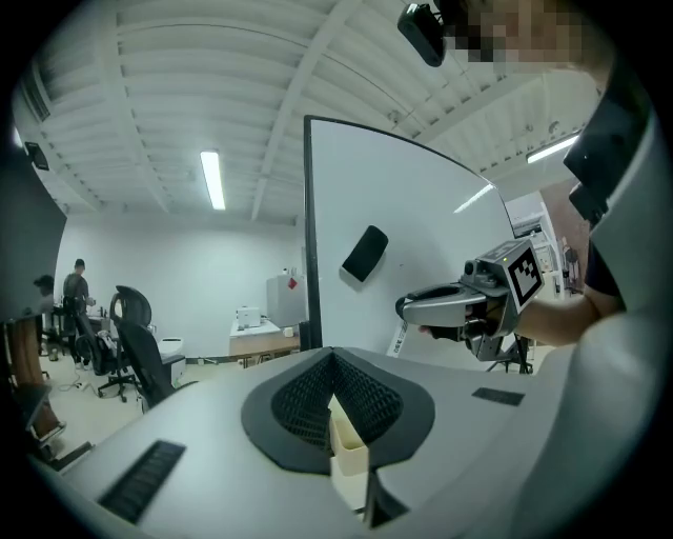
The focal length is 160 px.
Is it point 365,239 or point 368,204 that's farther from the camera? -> Point 368,204.
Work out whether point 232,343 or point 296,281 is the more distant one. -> Point 296,281.
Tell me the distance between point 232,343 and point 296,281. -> Approximately 152.5 cm.
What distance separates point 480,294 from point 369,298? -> Approximately 19.9 cm.
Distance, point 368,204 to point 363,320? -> Approximately 26.2 cm.
